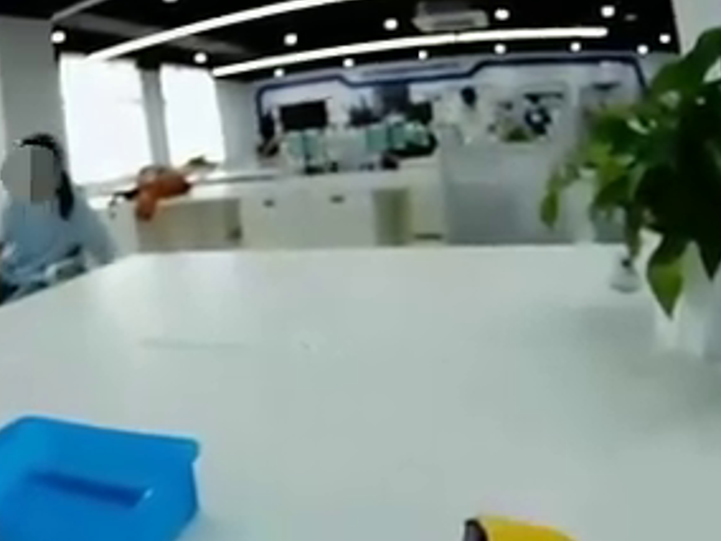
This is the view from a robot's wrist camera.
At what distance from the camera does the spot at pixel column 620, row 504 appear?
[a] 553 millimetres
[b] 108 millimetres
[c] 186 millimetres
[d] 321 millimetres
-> d
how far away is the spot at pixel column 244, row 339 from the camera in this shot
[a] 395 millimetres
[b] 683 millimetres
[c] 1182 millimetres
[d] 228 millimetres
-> b
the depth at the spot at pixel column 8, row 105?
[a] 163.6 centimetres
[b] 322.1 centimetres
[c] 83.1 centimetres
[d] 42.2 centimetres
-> b
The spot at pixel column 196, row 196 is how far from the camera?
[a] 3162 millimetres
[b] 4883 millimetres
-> a
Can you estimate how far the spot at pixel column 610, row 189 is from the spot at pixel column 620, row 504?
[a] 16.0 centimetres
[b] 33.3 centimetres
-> b
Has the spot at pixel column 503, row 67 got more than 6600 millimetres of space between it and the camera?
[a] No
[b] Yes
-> a
